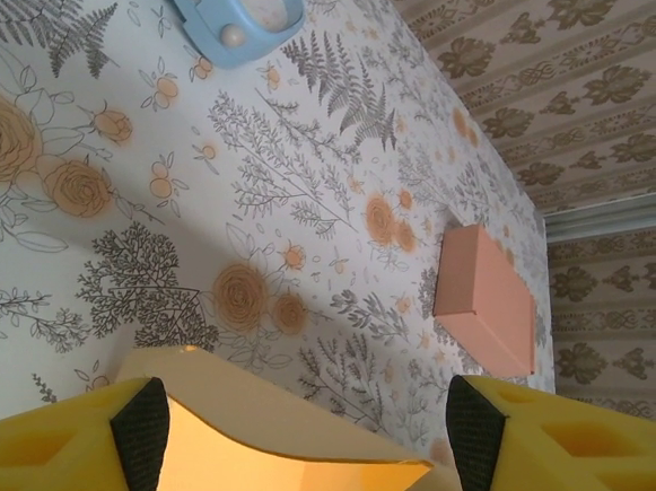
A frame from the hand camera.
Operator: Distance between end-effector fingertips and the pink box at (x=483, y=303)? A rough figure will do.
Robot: The gap between the jaw tips and the pink box at (x=483, y=303) is about 37 centimeters.
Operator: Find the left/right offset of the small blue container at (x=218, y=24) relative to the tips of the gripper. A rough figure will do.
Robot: The off-center distance of the small blue container at (x=218, y=24) from the gripper centerline is 5 centimeters left.
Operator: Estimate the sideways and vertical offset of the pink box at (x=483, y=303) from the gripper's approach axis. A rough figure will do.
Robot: Aligning the claw with the pink box at (x=483, y=303) in the gripper frame takes 17 centimeters right and 17 centimeters down.
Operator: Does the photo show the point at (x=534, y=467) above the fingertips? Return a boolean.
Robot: False.
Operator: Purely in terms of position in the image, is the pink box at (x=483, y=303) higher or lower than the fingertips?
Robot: In the image, the pink box at (x=483, y=303) appears higher than the fingertips.
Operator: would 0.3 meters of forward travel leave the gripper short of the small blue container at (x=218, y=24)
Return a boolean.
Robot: False
